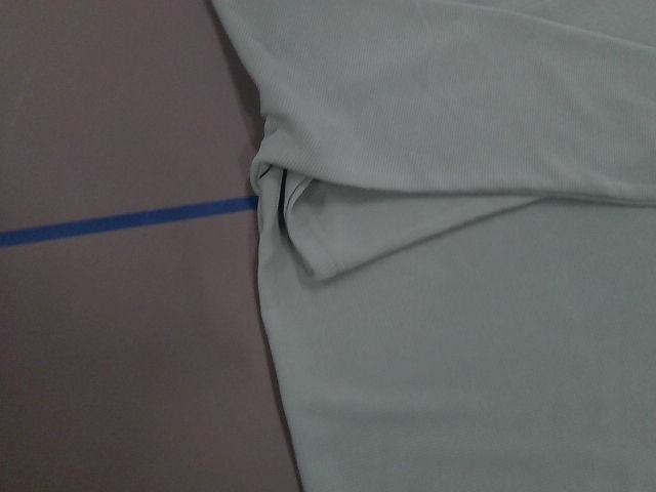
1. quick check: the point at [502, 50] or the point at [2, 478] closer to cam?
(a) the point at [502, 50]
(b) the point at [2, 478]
(b) the point at [2, 478]
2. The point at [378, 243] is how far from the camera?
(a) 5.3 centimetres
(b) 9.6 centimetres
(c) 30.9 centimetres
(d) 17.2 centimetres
(c) 30.9 centimetres
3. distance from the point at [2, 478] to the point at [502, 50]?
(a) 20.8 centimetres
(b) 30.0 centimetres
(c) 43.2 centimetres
(c) 43.2 centimetres
